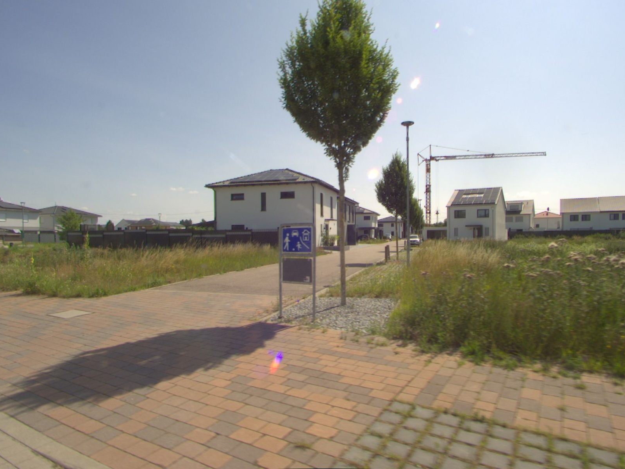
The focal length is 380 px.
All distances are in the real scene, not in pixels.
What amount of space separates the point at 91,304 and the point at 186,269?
4.57 metres

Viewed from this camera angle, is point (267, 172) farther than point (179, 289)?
Yes

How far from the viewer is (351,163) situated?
7.47 m

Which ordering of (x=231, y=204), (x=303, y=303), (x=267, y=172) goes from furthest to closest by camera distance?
(x=267, y=172), (x=231, y=204), (x=303, y=303)

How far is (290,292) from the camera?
33.1 ft

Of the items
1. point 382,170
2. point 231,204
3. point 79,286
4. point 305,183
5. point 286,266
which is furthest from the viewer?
point 231,204

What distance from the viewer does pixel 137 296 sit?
9.46 m

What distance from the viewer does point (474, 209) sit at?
62200 mm

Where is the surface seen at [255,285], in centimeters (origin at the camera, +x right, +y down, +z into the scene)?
(-170, 147, 1147)

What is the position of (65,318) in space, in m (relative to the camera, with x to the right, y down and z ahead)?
(-4.52, 1.48, 7.13)

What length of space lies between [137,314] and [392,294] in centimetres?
559

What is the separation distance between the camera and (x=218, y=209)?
39005 millimetres

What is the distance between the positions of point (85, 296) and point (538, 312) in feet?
31.7

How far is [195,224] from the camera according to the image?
4010cm

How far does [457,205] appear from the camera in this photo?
63814mm

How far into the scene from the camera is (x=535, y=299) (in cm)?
497

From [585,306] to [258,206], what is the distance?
113ft

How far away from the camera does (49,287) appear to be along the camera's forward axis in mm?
9999

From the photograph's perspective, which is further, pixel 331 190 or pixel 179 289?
pixel 331 190

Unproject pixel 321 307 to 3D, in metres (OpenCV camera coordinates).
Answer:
(0.17, 1.36, 7.43)

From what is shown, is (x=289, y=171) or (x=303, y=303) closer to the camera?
(x=303, y=303)

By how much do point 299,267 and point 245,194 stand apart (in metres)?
21.5

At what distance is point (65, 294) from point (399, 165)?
1725 cm
